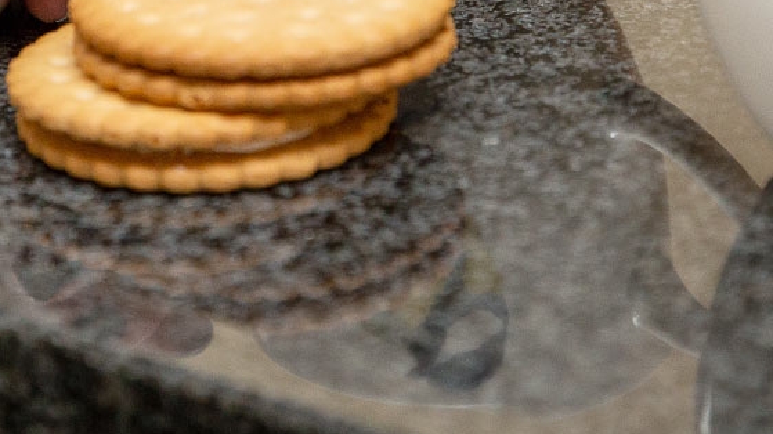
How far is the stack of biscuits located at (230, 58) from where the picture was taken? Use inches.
Depth: 18.0 in.

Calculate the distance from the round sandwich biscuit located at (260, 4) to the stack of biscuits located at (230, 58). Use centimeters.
About 1.9 cm.

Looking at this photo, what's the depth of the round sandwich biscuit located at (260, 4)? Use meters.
It's 0.473 m away.

